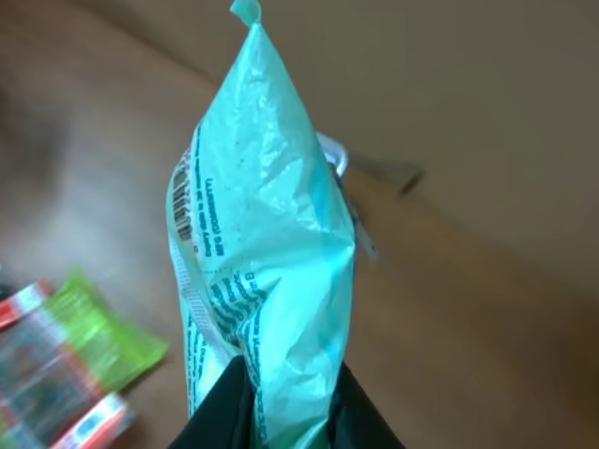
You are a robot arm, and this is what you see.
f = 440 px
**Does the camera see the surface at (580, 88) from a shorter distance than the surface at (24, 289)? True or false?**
true

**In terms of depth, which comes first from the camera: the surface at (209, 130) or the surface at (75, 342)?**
Should be the surface at (209, 130).

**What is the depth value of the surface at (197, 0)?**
Maybe 56.8 cm.

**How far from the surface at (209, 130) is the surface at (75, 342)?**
Estimated: 45.0 cm.

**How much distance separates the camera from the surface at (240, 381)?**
The surface at (240, 381) sits about 7.9 cm away.

